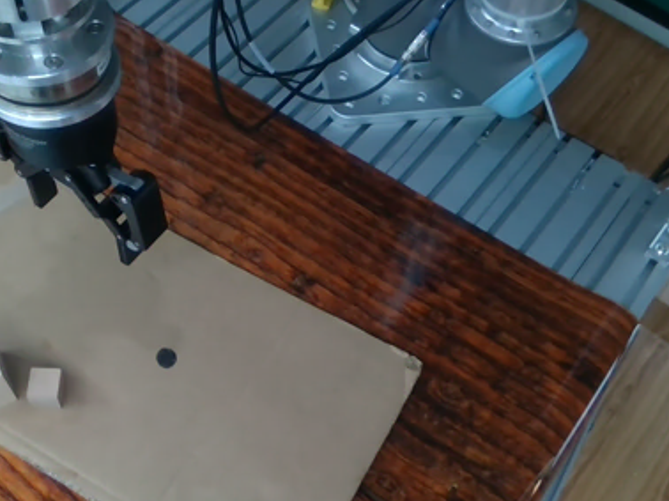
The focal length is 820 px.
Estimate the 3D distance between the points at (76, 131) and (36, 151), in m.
0.031
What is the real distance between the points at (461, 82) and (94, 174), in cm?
53.6
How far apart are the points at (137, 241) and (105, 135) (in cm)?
8.2
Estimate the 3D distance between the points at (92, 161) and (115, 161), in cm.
2.0
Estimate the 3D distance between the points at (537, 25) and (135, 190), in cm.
49.9
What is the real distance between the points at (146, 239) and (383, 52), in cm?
54.8
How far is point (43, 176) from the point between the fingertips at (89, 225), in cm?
5.2
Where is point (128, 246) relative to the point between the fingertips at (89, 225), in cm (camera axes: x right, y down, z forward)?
3.6, 1.9, -3.8
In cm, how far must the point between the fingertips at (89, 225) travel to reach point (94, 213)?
7.2
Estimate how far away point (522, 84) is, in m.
0.856
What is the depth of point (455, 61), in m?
0.905
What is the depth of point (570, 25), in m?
0.832
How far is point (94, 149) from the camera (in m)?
0.530
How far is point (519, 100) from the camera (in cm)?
87.0
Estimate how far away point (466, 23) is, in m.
0.862
